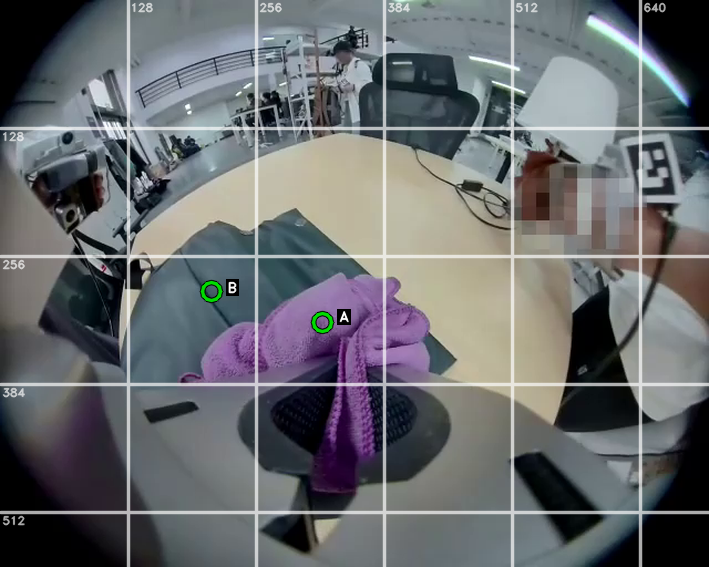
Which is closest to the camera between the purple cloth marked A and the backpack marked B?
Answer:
The purple cloth.
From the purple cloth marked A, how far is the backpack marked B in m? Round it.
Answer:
0.14 m.
